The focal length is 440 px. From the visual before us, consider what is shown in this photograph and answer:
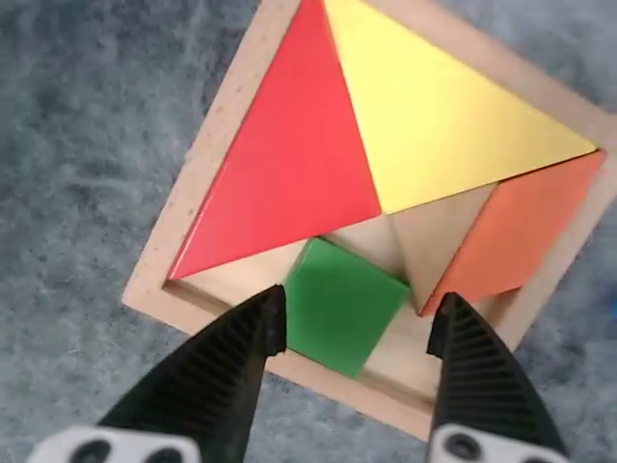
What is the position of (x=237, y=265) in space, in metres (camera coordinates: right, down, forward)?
(-0.023, 0.013, 0.148)

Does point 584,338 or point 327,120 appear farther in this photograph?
point 584,338

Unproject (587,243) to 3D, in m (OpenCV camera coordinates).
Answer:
(0.099, 0.006, 0.154)

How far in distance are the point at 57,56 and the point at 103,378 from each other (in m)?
0.11

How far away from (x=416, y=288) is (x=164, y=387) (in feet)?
0.29

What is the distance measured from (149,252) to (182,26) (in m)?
0.07

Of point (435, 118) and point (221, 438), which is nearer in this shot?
point (221, 438)

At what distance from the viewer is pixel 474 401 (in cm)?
8.4

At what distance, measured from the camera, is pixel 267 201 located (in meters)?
0.14

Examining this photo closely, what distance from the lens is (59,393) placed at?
155 millimetres

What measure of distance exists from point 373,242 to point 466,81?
5.9 centimetres

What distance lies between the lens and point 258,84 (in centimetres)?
13.6

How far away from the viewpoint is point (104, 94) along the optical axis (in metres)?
0.14

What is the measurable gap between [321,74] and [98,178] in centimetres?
7.9

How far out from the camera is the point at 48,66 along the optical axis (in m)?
0.14

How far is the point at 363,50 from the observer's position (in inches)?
5.32

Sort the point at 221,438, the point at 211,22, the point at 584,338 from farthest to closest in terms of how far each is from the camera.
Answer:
the point at 584,338 > the point at 211,22 > the point at 221,438

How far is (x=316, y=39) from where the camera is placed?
5.29 inches

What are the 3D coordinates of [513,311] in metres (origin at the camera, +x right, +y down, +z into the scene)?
(0.072, 0.029, 0.152)

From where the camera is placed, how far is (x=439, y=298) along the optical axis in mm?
147

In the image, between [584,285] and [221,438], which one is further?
[584,285]

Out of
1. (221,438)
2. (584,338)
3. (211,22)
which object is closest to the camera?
(221,438)

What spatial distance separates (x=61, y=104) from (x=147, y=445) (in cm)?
11.3
